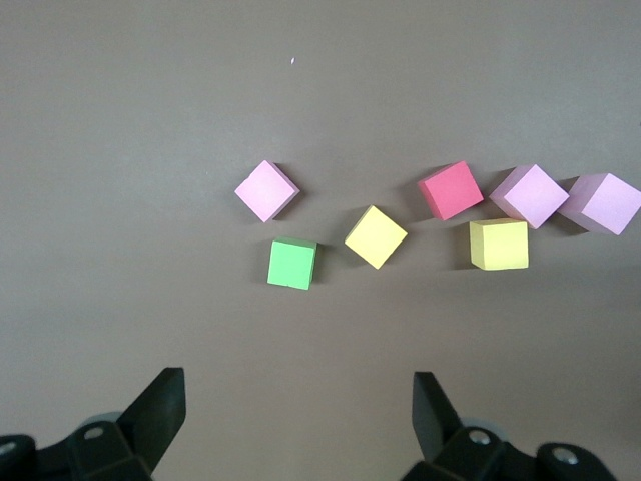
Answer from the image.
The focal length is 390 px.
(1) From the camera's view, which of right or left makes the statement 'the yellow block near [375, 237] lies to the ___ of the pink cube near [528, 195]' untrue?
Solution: right
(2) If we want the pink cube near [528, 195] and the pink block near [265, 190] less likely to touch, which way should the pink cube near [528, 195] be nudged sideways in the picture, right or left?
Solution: right
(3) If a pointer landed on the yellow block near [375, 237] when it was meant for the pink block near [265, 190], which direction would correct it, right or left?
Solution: left
